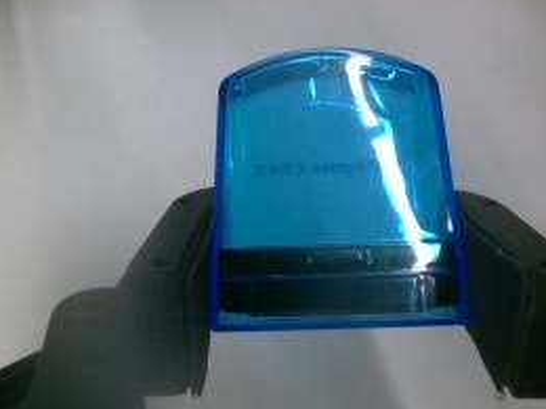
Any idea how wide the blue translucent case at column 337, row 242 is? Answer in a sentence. The width of the blue translucent case at column 337, row 242 is 4.4 centimetres.
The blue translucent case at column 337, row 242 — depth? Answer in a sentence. In camera coordinates, the blue translucent case at column 337, row 242 has a depth of 8.0 centimetres.
